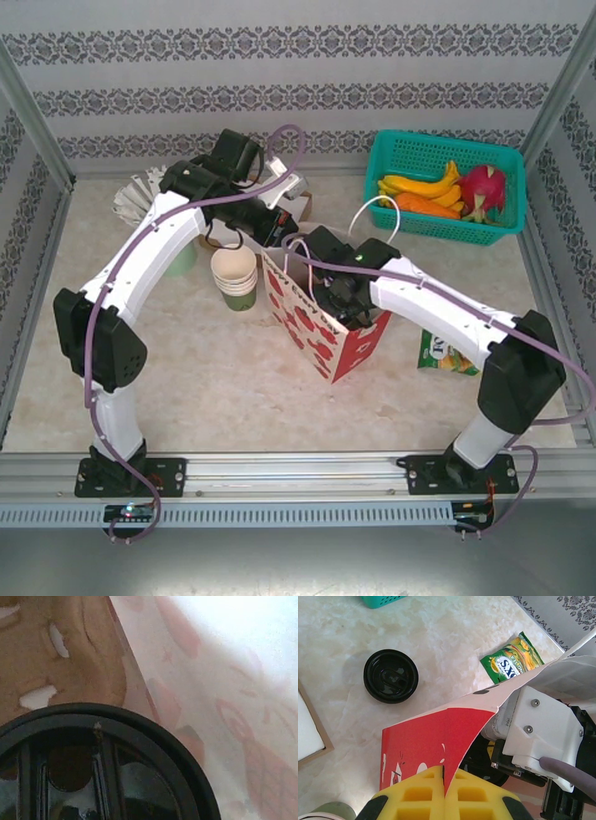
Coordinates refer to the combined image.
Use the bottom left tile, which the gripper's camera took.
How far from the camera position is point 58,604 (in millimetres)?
179

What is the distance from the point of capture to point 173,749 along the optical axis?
0.376 ft

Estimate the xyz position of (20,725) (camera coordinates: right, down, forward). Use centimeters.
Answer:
(-4.1, 0.6, 11.1)

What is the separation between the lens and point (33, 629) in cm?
19.2

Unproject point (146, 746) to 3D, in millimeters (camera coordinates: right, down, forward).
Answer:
(-1, 12, 112)

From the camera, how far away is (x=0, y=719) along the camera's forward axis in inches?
7.66

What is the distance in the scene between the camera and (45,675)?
198 mm

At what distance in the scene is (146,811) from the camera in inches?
4.30

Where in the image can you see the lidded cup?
(76, 805)

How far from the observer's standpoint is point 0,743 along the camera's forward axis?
0.109 m

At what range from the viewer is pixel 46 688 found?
19.9 centimetres
